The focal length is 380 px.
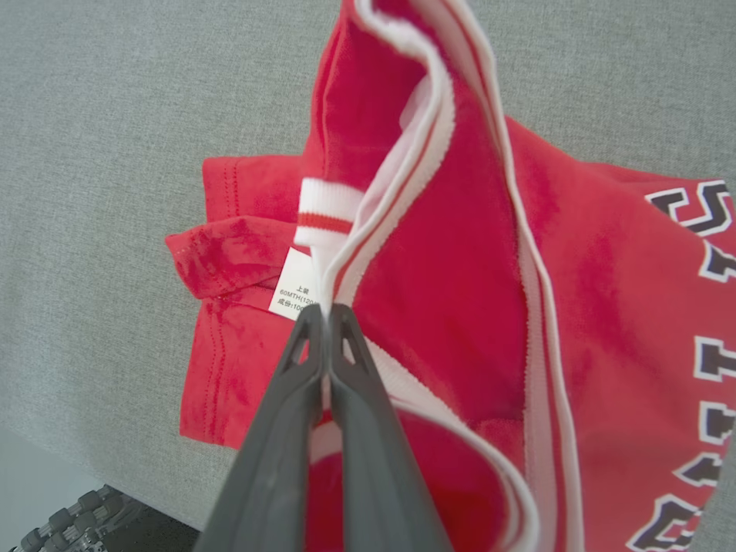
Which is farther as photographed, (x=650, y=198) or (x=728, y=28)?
(x=728, y=28)

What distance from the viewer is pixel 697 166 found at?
17.4 cm

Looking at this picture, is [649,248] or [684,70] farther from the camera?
[684,70]

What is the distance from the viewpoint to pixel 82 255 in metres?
0.218

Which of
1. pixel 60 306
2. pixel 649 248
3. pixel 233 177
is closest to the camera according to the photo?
pixel 649 248

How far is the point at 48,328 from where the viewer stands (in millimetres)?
221

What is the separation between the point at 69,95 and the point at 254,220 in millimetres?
197

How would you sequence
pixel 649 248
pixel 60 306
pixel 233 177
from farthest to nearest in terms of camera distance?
1. pixel 60 306
2. pixel 233 177
3. pixel 649 248

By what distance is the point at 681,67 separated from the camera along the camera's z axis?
0.184 metres

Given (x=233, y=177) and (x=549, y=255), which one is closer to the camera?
(x=549, y=255)

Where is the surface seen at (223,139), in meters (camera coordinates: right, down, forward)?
(-0.083, -0.078, 0.209)

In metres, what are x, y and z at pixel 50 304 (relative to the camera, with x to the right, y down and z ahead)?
(-0.202, 0.018, 0.221)

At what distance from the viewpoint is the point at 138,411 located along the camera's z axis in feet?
0.685

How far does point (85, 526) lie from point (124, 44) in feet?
1.568

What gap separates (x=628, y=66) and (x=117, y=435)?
1.121 feet

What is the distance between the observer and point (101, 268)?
0.214 meters

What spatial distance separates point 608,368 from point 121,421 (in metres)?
0.253

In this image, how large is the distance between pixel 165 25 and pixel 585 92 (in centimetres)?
25.6

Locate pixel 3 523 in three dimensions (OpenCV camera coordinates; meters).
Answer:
(-0.689, 0.472, 0.627)

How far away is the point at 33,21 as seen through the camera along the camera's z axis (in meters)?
0.266

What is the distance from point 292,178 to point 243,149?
49mm

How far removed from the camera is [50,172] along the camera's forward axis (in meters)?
0.230

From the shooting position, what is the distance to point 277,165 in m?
0.182
